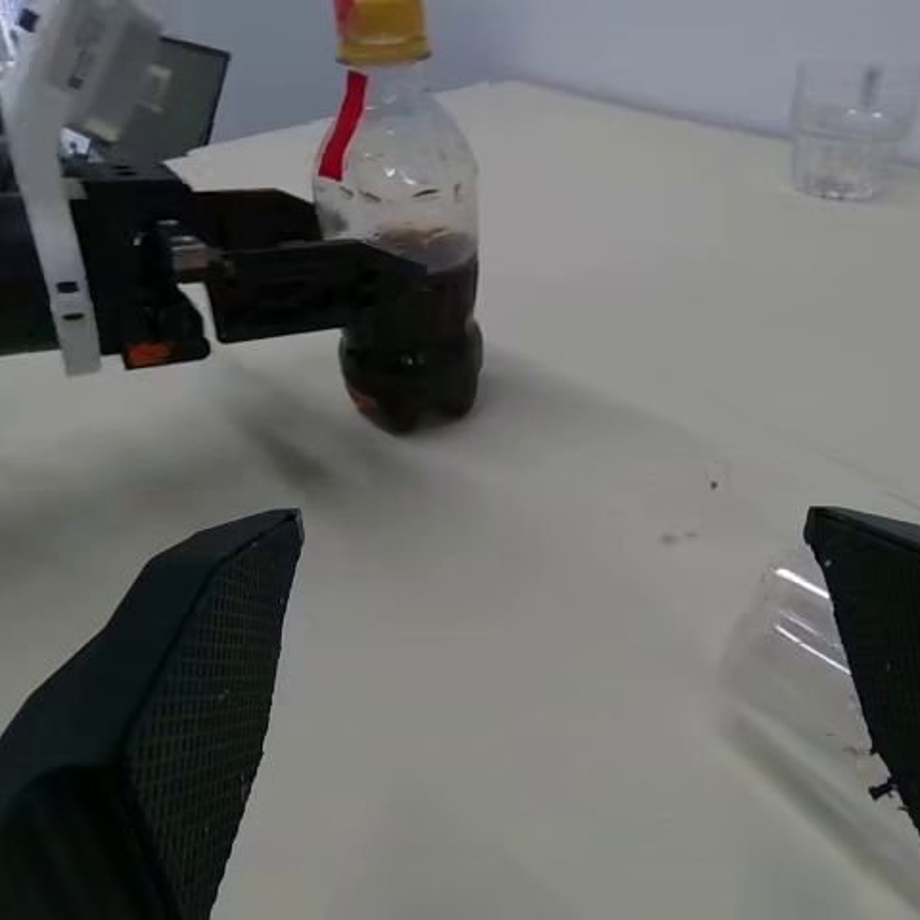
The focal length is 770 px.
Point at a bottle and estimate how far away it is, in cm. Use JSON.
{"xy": [397, 163], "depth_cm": 25.9}
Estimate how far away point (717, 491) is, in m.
0.282
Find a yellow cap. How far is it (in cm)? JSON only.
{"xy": [401, 39], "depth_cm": 24.6}
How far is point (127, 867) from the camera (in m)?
0.061
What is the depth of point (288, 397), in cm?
34.1
